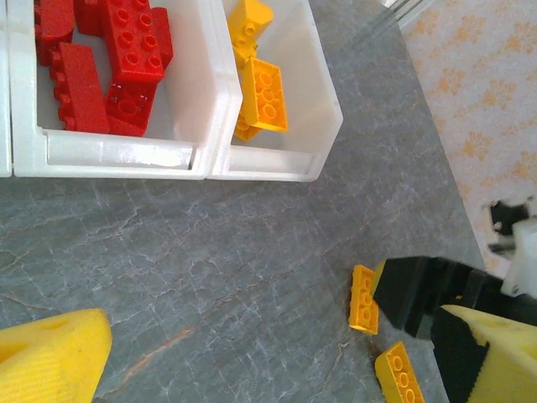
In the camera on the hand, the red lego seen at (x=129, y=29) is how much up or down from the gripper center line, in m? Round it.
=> 0.08 m up
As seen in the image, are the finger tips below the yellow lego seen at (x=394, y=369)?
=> no
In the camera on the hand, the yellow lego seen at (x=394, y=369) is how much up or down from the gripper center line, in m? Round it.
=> 0.21 m down
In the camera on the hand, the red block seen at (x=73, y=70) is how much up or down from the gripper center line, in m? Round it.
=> 0.06 m up
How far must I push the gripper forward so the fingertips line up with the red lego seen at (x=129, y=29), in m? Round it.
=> 0.19 m
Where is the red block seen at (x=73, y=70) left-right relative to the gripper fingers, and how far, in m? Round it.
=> 0.13 m left
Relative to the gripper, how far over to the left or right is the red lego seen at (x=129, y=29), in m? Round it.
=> 0.10 m left
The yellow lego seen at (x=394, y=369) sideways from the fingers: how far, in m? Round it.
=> 0.12 m right
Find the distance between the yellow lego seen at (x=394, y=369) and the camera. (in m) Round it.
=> 0.32 m
